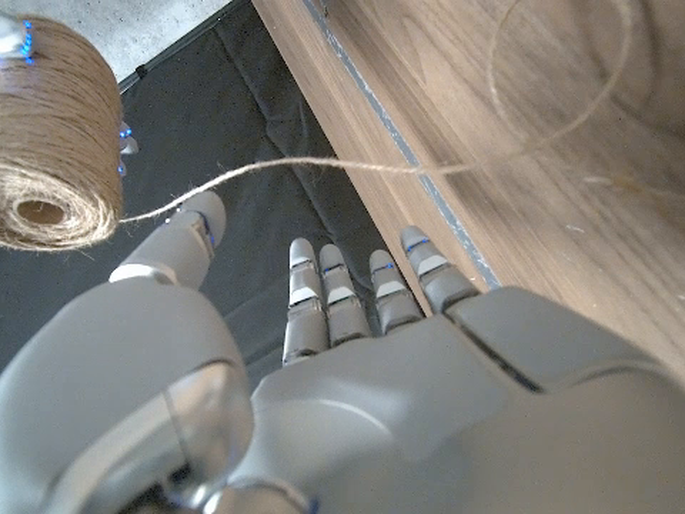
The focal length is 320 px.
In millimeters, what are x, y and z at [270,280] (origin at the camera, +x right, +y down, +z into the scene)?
(-128, 38, 543)

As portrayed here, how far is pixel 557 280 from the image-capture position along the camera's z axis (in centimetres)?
18.7

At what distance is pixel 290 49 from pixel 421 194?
1.408ft

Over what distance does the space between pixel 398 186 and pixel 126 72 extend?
36.25 inches

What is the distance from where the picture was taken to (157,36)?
2.704ft

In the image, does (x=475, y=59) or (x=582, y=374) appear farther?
(x=475, y=59)

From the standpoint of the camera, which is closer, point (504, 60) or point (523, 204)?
point (504, 60)

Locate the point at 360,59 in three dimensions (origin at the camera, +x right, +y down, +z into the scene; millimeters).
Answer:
(15, -167, 302)

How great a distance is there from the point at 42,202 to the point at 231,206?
0.477m

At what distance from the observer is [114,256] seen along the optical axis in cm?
60.7

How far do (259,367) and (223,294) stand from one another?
13.8 centimetres

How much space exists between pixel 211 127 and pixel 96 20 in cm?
41.1

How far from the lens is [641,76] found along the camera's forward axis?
109mm

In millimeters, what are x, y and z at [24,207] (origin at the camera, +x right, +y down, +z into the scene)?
(-156, -22, 140)

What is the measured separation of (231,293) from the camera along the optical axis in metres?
0.543

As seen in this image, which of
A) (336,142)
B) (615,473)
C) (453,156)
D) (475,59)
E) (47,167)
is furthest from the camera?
(336,142)

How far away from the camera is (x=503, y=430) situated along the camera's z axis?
52 mm

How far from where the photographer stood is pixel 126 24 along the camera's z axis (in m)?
0.769

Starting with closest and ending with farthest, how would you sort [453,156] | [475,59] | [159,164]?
[475,59] → [453,156] → [159,164]

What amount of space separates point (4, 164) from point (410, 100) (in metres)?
0.244

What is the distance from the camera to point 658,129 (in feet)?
0.365

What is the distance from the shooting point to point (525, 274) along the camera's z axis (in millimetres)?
213

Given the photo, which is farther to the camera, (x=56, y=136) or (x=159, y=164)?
(x=159, y=164)
